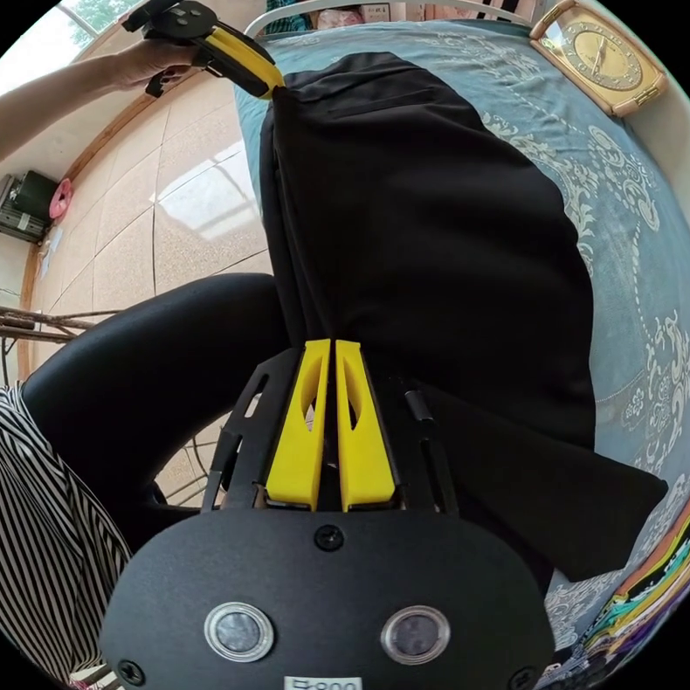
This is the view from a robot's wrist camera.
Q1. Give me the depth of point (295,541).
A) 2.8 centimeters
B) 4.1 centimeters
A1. B) 4.1 centimeters

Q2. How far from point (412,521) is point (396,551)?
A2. 0.8 centimeters

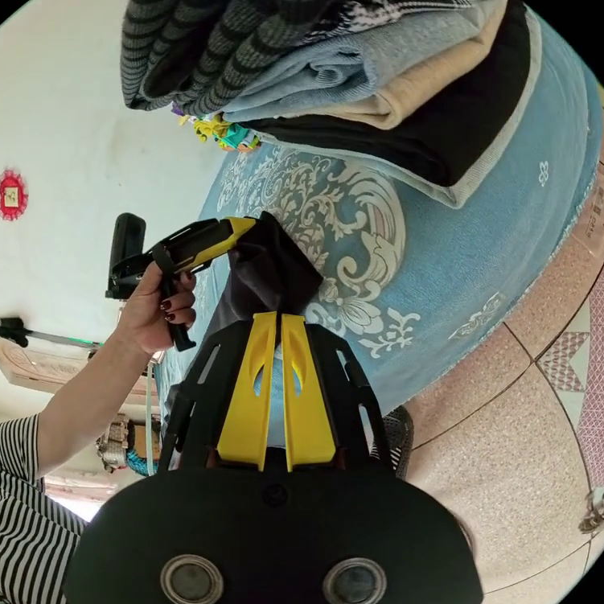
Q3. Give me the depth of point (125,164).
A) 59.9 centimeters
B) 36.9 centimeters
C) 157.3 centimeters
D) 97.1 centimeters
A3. A) 59.9 centimeters

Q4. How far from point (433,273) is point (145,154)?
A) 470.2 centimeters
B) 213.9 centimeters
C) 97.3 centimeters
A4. C) 97.3 centimeters

